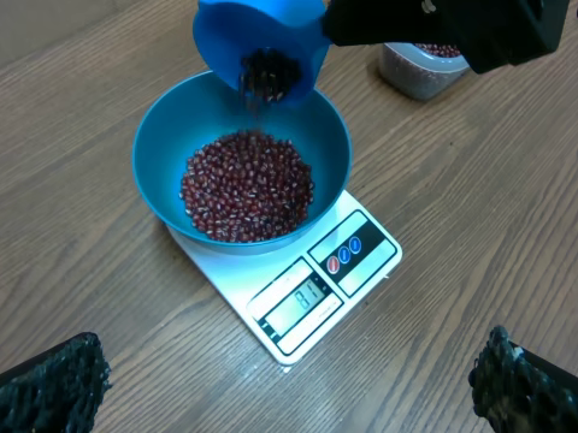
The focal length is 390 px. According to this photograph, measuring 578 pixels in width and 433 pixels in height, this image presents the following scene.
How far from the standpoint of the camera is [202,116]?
14.04 inches

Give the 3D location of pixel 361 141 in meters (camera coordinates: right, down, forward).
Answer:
(0.081, -0.084, 0.436)

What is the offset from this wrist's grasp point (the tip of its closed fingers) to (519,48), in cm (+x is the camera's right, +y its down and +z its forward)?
(7.4, -8.9, 3.0)

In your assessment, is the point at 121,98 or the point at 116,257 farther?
the point at 121,98

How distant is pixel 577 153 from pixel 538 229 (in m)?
0.124

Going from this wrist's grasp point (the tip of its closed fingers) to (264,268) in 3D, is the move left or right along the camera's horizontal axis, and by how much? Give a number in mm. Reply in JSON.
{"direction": "left", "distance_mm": 23}

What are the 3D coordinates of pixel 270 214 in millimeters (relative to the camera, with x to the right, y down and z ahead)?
(-16, -1, 336)

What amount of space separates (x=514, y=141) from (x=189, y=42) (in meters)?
0.413

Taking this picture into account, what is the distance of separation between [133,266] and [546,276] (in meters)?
0.393

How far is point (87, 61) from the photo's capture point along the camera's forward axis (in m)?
0.476

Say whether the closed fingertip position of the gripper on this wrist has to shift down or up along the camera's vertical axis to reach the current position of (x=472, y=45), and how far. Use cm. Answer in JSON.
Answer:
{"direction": "up", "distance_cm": 9.4}

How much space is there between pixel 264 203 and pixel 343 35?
170mm

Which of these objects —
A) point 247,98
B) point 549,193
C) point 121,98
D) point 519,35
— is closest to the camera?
point 519,35

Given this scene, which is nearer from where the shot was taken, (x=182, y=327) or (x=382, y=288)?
(x=182, y=327)

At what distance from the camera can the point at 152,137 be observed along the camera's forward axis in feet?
1.045

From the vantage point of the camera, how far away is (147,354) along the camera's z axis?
327 mm

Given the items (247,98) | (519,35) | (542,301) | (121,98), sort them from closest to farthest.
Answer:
(519,35), (247,98), (542,301), (121,98)

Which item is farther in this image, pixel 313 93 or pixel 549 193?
pixel 549 193

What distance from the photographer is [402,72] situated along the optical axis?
0.436 meters

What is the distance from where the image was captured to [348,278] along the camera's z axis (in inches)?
13.64

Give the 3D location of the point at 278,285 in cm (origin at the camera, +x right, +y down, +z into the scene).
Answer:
(-0.9, 6.0, 33.7)

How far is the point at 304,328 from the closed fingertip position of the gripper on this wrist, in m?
0.238

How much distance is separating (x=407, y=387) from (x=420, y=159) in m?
0.237

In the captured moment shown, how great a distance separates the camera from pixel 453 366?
33.1 centimetres

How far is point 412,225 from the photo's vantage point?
0.390m

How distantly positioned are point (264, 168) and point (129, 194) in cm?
14.7

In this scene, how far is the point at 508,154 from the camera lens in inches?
17.15
